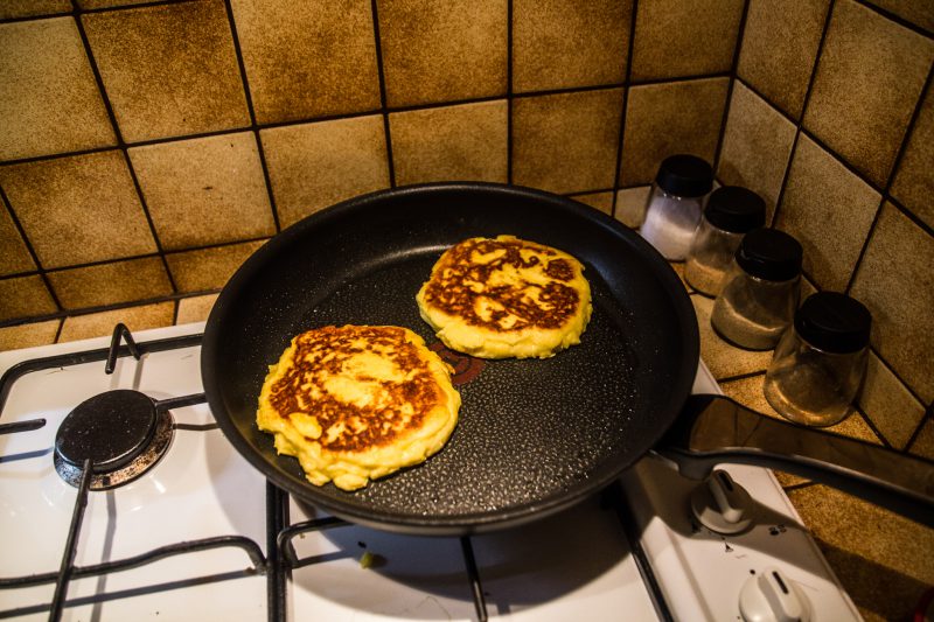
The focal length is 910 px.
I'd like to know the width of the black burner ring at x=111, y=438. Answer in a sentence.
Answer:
The physical width of the black burner ring at x=111, y=438 comes out to 0.070 m.
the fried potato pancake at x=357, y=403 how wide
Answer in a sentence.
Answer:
The real-world width of the fried potato pancake at x=357, y=403 is close to 0.112 m.
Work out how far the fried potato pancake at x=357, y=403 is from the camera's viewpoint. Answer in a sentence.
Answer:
In this image, the depth of the fried potato pancake at x=357, y=403 is roughly 0.510 m.
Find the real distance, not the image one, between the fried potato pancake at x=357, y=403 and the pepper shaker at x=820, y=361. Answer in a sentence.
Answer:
Measured point to point, the fried potato pancake at x=357, y=403 and the pepper shaker at x=820, y=361 are 0.263 m apart.
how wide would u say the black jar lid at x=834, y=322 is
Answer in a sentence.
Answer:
A grasp on the black jar lid at x=834, y=322 requires a jaw opening of about 0.040 m.
